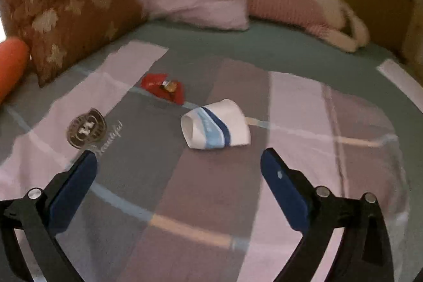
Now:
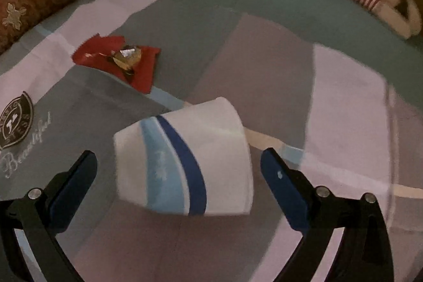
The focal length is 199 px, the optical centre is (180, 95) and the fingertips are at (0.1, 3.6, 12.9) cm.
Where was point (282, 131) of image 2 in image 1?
[257, 115]
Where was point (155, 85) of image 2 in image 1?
[186, 100]
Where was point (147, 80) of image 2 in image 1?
[180, 98]
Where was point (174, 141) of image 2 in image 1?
[211, 116]
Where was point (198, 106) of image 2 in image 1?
[214, 104]
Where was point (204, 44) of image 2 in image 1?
[206, 78]
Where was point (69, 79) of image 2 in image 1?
[125, 101]
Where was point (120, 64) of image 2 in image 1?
[168, 89]
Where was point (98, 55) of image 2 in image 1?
[155, 84]
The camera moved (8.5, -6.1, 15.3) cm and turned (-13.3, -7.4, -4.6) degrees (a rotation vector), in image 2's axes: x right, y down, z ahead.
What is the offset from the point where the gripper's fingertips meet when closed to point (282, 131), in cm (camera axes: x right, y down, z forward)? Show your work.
Match in image 1: (257, 115)
Lens distortion: large, but it has little effect on this depth
Corrected for the turn = (257, 115) rotated by (13.3, 7.4, 4.6) degrees = (288, 76)
Disparity in y = 76 - 131 = -55 px
Pixels from centre = 76 - 95 = -19 px
Depth = (focal length × move down - pixels from centre × move ahead) / disparity = (199 × (-6.1) - (-19) × 15.3) / (-55) = (-1213.9 - (-290.7)) / (-55) = -923.2 / (-55) = 16.8 cm
Right of the camera ≈ 9.7 cm
Down from the camera ≈ 3.4 cm
Offset = (right, down, depth) - fingertips = (9.7, 3.4, 16.8) - (0.1, 3.6, 12.9) = (9.6, -0.2, 3.9) cm
Between the fingers? no
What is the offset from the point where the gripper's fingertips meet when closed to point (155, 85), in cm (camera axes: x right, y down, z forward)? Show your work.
Match in image 1: (186, 100)
Lens distortion: small
Corrected for the turn = (186, 100) rotated by (13.3, 7.4, 4.6) degrees = (214, 55)
Disparity in x = 214 - 155 = 59 px
Pixels from centre = 214 - 180 = 34 px
Depth = (focal length × move right - pixels from centre × move ahead) / disparity = (199 × 8.5 - 34 × 15.3) / 59 = (1691.5 - 520.2) / 59 = 1171.3 / 59 = 19.9 cm
Right of the camera = (x - centre x) × depth / focal length = (155 - 180) × 19.9 / 199 = -2.5 cm
Down from the camera = (y - centre y) × depth / focal length = (85 - 95) × 19.9 / 199 = -1.0 cm
Offset = (right, down, depth) - fingertips = (-2.5, -1.0, 19.9) - (0.1, 3.6, 12.9) = (-2.6, -4.6, 7.0) cm
Between the fingers? no
